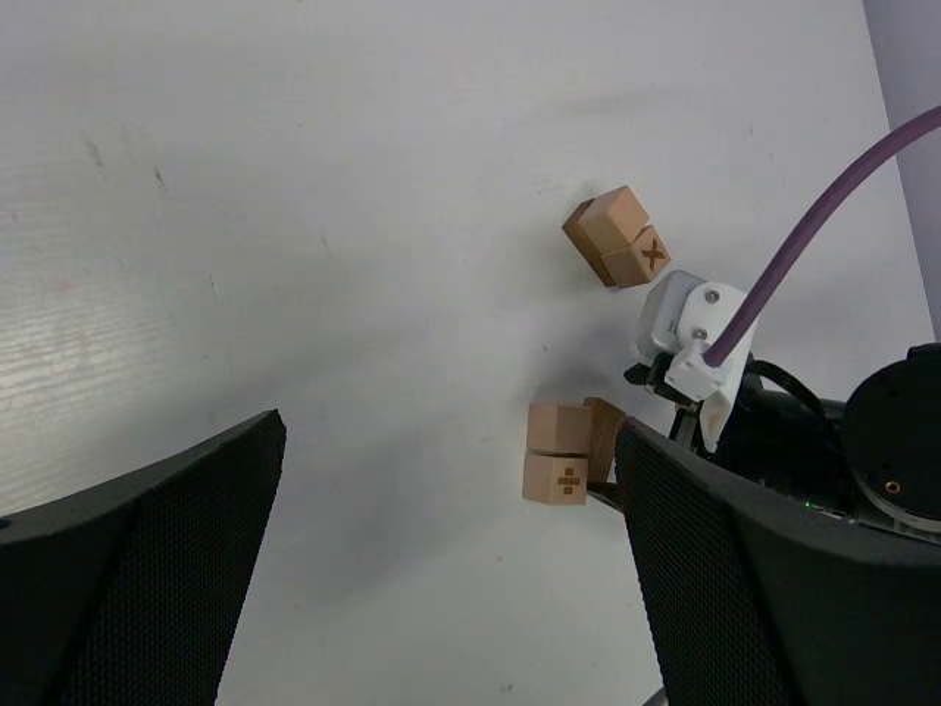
Would the block at pixel (553, 478) be narrow enough to fit between fingers spread 2.9 cm apart?
no
Please say whether the small cube at pixel (560, 427) is narrow enough for gripper fingers that open to 2 cm.
no
For the block at pixel (553, 478) to reach the location of the small cube at pixel (560, 427), what distances along the camera's left/right, up/down and forward/back are needed?
right by 0.6 cm, up by 3.1 cm, forward by 0.9 cm
